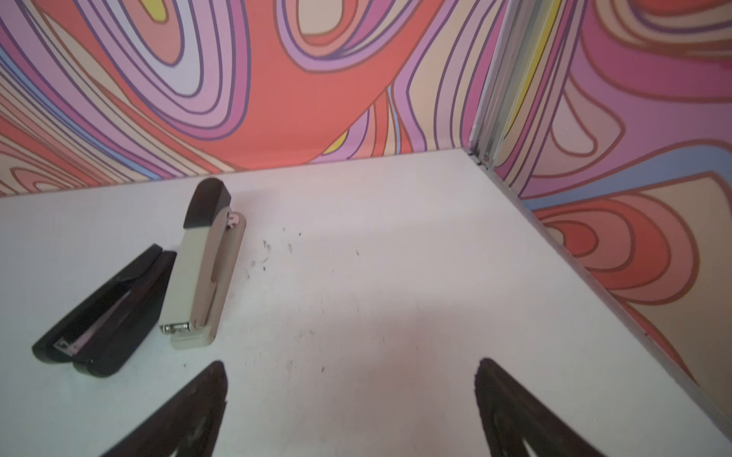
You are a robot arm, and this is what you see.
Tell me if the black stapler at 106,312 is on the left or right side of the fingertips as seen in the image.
Left.
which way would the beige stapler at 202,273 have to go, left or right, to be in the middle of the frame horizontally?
Right.
